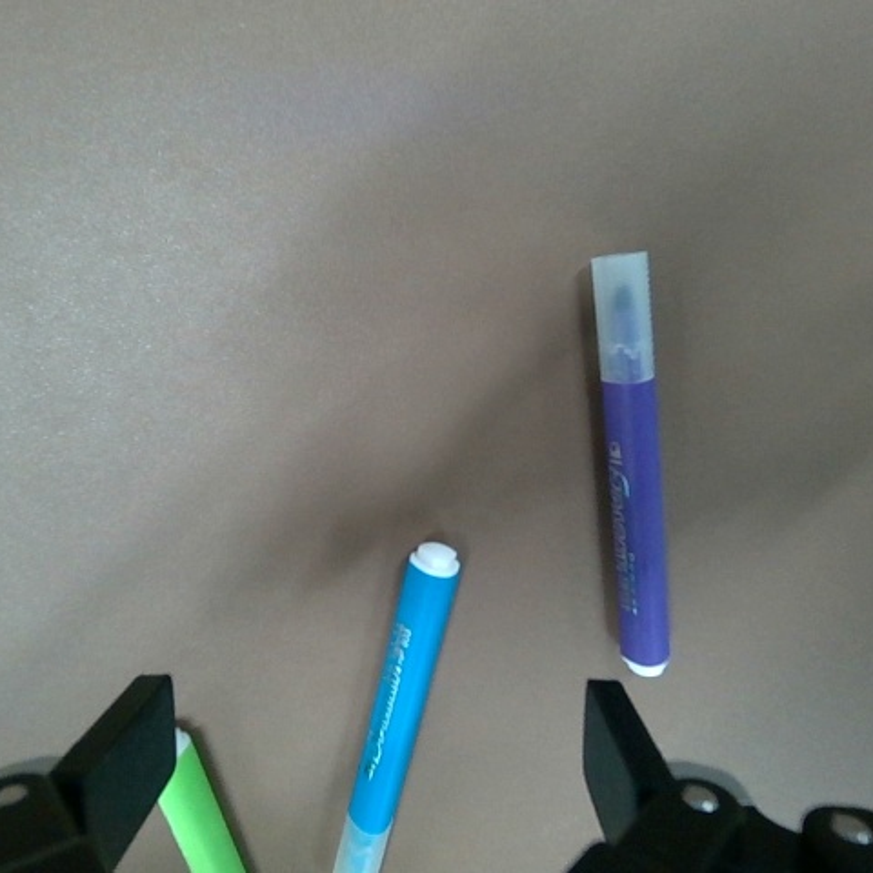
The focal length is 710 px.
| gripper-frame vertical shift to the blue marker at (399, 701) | Down 3 centimetres |
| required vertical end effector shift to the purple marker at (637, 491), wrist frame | Up 4 centimetres |
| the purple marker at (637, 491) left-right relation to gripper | Right |
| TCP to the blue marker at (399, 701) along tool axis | 5 centimetres |
